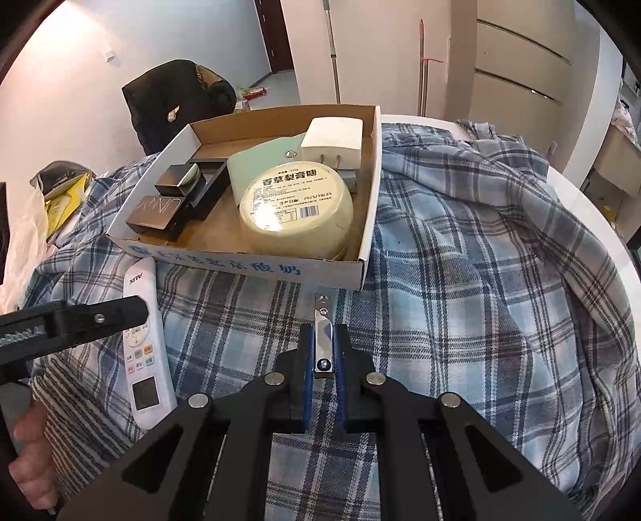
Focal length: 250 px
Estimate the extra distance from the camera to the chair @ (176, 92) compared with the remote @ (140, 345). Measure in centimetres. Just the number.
76.7

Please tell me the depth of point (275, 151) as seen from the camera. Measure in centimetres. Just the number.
20.1

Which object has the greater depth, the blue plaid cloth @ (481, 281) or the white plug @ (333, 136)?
white plug

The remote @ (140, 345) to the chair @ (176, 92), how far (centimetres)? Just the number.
140.6

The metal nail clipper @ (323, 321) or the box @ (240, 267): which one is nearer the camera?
metal nail clipper

